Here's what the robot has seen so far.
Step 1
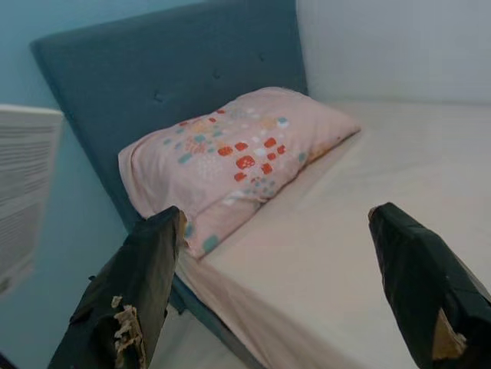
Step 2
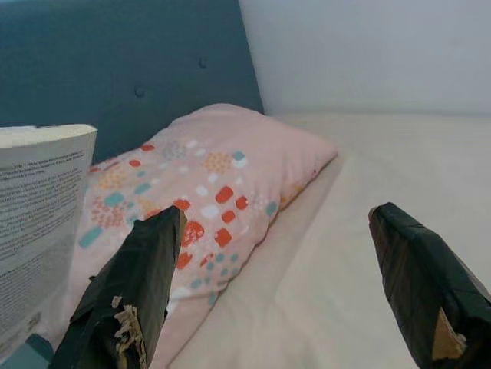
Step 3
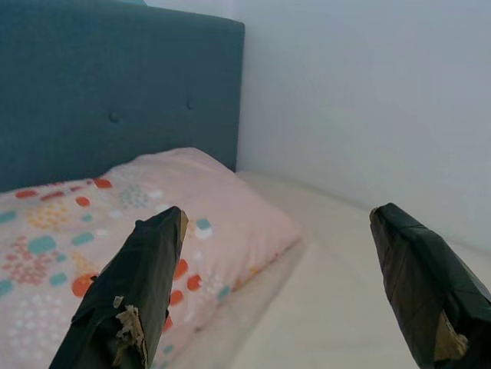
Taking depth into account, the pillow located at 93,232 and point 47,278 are 88 millimeters apart.
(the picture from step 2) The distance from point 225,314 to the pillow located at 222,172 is 236 millimeters.
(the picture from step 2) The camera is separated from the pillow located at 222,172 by 566 millimeters.
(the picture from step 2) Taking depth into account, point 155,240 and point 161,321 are 22 millimeters apart.
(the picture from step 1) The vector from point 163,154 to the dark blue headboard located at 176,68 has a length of 283 millimeters.
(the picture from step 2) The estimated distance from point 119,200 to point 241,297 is 251 millimeters.
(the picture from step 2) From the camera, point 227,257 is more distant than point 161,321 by 416 millimeters.
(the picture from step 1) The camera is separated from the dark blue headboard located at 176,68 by 900 millimeters.
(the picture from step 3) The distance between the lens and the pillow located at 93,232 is 457 millimeters.
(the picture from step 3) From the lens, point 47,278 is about 386 millimeters away.
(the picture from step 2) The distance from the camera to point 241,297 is 490 millimeters.
